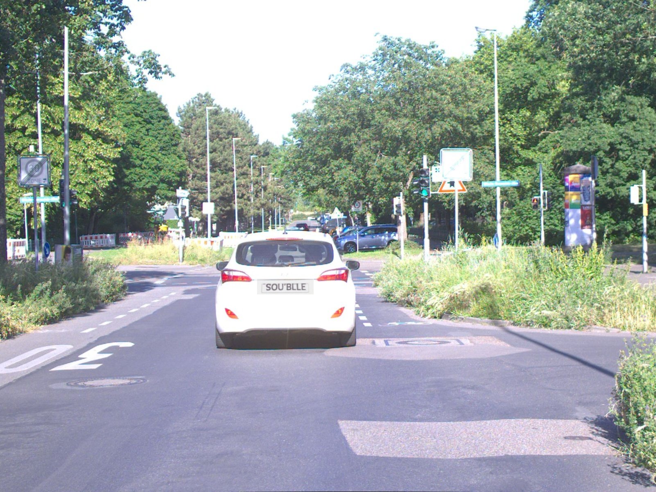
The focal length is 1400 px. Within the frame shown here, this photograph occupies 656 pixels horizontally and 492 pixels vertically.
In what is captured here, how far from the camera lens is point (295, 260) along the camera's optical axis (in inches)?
671

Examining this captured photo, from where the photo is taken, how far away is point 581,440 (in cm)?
975

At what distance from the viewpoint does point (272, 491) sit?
796 centimetres

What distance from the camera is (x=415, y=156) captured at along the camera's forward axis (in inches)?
2795

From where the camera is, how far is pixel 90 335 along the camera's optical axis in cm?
2153

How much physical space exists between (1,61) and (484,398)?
26.1 metres

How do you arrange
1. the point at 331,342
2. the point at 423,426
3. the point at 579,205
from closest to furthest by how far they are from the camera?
1. the point at 423,426
2. the point at 331,342
3. the point at 579,205

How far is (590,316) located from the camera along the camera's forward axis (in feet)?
66.5

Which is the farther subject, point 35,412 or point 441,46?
point 441,46

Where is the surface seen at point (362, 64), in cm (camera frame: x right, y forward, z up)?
(184, 7593, 976)

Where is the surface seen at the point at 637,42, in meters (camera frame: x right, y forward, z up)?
(9.66, 43.74, 6.30)

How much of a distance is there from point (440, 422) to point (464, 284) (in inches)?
548

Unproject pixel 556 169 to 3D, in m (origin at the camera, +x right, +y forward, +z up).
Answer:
(12.63, 77.37, 4.17)

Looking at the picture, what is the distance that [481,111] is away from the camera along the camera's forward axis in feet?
240

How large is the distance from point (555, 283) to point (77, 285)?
868 cm

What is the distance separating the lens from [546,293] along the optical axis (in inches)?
839

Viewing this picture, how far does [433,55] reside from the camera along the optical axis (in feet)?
250

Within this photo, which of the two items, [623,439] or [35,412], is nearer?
[623,439]

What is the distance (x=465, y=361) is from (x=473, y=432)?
592 centimetres

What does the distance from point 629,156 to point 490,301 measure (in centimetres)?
5448

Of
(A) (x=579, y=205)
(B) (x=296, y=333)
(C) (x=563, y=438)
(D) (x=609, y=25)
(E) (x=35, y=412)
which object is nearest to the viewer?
(C) (x=563, y=438)

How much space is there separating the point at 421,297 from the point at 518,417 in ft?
54.9

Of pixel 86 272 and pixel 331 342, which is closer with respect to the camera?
pixel 331 342
